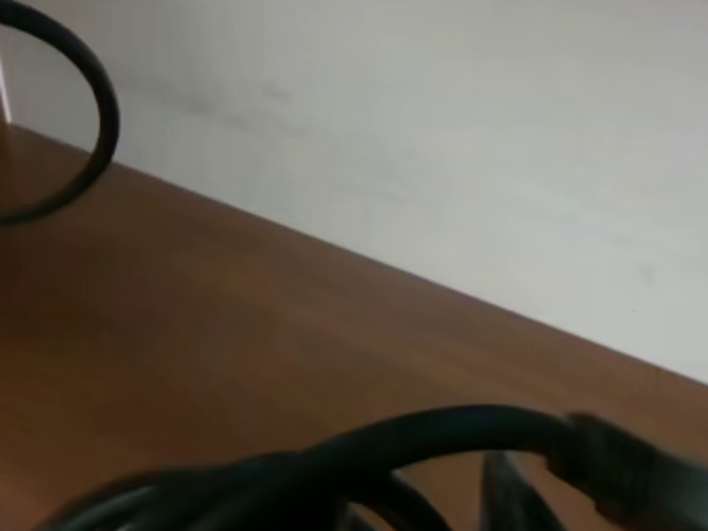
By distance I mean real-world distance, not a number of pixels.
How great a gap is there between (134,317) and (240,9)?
358 mm

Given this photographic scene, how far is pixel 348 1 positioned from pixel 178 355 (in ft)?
1.28

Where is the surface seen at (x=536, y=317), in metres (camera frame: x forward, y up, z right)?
(0.726, -0.057, 0.200)

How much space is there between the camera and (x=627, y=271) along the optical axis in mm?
644

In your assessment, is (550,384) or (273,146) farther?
(273,146)

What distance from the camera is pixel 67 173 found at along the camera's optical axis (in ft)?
3.17

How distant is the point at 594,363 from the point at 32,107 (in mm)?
884

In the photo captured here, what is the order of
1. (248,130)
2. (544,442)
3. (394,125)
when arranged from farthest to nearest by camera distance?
(248,130), (394,125), (544,442)

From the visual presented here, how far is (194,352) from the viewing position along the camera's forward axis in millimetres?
662

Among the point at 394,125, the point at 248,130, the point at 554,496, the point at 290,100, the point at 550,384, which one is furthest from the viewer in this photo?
the point at 248,130

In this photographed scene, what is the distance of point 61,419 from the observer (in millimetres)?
584

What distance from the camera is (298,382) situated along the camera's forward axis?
633mm

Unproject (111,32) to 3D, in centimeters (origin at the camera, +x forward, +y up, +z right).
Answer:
(89.4, 30.1, -31.0)

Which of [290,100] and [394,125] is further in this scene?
[290,100]

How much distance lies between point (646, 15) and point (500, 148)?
0.608 feet

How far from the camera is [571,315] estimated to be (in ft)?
2.30

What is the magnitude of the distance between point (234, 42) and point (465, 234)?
1.145 ft

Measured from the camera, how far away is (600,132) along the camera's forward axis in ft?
1.97

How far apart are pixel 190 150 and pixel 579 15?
537 mm

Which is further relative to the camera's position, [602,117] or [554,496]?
[602,117]

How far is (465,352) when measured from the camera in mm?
678

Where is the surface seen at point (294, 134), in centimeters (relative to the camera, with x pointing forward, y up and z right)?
(80.2, 15.5, -6.7)

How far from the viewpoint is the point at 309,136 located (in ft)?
2.60
